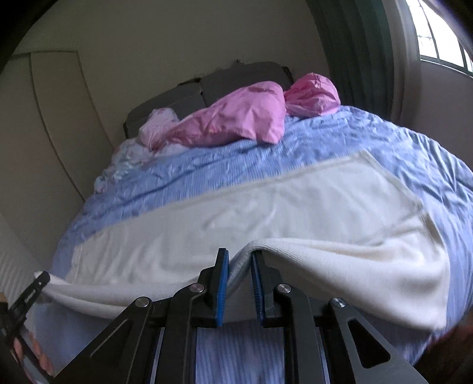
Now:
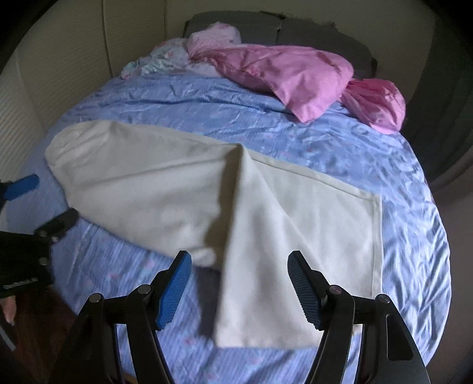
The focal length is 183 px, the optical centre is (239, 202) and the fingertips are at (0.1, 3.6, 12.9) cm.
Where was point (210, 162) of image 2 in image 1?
[236, 203]
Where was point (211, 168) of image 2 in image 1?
[239, 206]
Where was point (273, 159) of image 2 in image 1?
[278, 176]
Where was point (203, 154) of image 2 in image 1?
[226, 201]
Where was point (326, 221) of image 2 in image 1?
[346, 186]
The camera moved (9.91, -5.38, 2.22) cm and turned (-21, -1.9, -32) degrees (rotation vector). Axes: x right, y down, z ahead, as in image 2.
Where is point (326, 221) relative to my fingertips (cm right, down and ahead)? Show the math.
In image 1: (346, 186)
Lens distortion: too large to triangulate
Depth ≈ 29.8 cm
Right of the camera ≈ 15.4 cm
Down from the camera ≈ 3.4 cm
From the fingertips = (right, down, depth) − fingertips = (15.4, 3.4, 29.8) − (0.1, 3.6, 12.9) = (15.3, -0.2, 16.9) cm
Would closing now pinch that exact spot? no
